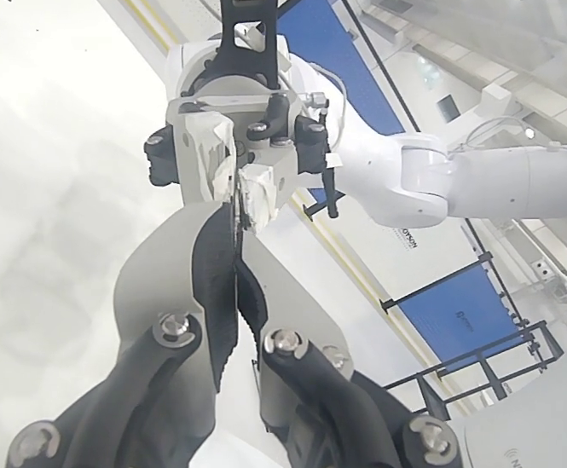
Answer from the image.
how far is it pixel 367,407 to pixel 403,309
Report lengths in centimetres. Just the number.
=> 435.8
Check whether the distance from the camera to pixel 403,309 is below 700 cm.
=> Yep
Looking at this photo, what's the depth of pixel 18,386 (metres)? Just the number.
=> 0.214
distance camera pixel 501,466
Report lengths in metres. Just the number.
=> 0.388
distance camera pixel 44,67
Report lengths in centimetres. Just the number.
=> 38.9
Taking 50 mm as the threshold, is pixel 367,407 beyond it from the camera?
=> Yep
